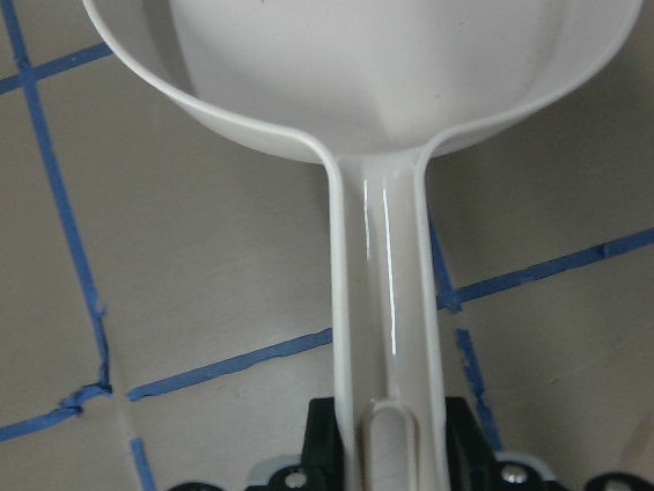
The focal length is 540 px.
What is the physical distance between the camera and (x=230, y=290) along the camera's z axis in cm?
37.9

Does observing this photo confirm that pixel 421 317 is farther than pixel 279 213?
No

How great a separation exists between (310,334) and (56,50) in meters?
0.27

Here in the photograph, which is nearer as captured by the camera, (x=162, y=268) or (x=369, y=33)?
(x=369, y=33)

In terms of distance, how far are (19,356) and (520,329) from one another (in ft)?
1.17

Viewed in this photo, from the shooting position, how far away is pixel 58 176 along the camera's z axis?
1.273ft

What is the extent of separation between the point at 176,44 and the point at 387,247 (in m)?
0.14

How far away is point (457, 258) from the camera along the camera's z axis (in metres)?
0.36

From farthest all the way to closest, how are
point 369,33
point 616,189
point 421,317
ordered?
point 616,189
point 369,33
point 421,317

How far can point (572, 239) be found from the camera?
0.36 meters

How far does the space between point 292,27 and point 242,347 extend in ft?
0.73

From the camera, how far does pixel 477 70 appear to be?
236mm

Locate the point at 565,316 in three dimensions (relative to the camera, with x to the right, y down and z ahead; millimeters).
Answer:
(161, 48, 357)

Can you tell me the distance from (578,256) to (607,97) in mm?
107

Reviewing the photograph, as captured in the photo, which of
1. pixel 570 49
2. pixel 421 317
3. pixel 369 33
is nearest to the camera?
pixel 421 317

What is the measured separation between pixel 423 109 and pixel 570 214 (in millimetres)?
172

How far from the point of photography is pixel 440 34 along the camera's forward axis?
0.781 ft

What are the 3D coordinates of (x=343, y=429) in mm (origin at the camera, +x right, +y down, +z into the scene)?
(4, 47, 138)

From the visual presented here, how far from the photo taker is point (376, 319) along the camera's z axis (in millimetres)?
159

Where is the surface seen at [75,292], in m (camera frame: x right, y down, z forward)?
(-0.179, 0.033, 0.389)

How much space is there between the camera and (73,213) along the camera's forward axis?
1.273ft

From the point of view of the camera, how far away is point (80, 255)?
388 mm

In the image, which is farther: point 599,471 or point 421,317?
point 599,471
